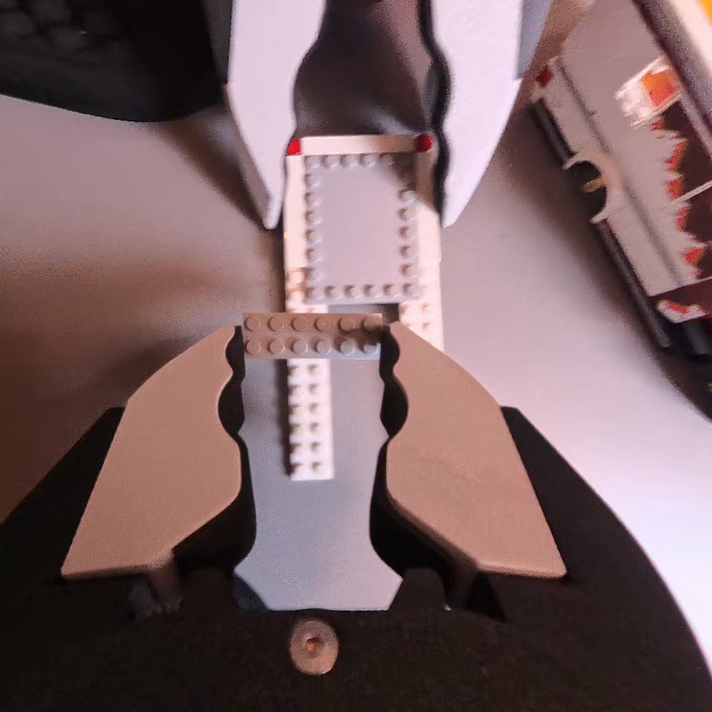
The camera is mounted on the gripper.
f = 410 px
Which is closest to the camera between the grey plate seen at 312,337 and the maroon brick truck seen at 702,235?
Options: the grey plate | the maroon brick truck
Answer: the grey plate
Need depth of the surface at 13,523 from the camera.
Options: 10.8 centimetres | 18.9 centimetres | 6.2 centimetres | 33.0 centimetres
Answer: 6.2 centimetres
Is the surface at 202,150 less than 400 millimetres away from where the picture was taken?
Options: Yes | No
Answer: Yes
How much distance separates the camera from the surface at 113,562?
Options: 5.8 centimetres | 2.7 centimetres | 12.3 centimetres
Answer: 5.8 centimetres
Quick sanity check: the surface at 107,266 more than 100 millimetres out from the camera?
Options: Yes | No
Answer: Yes
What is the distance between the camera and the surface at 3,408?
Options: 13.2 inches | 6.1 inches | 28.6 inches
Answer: 6.1 inches
